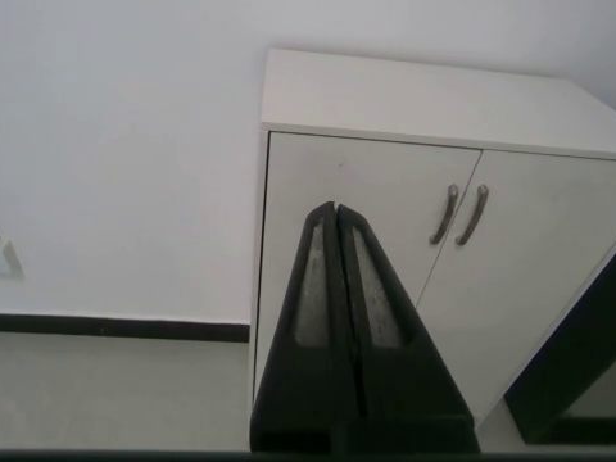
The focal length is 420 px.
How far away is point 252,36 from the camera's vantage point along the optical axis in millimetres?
747

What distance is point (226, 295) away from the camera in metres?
1.148

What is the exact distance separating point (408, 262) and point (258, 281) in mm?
240

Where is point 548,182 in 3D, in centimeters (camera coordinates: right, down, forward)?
(33.7, -6.7, 59.2)

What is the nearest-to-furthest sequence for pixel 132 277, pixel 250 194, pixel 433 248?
1. pixel 433 248
2. pixel 250 194
3. pixel 132 277

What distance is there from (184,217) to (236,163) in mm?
196

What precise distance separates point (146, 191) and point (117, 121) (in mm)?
167

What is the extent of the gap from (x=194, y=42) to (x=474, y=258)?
60.9cm

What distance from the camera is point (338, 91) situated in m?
0.611

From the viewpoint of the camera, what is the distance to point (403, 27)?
75.3 cm

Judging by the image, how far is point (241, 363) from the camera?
3.900 ft

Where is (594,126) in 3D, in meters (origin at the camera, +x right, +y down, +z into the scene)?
(0.431, -0.157, 0.635)

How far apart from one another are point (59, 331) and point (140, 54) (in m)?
0.850

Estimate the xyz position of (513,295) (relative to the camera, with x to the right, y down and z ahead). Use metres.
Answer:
(0.363, 0.115, 0.743)

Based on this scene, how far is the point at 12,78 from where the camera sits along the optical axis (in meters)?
0.761

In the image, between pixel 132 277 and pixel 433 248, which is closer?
pixel 433 248

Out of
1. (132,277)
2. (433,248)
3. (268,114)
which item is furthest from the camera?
(132,277)

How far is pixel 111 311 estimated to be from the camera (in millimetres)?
1162

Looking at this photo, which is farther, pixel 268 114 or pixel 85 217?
pixel 85 217

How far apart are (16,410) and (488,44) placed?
1.363m

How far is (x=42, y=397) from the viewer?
1064 millimetres

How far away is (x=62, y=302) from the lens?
112.9 cm
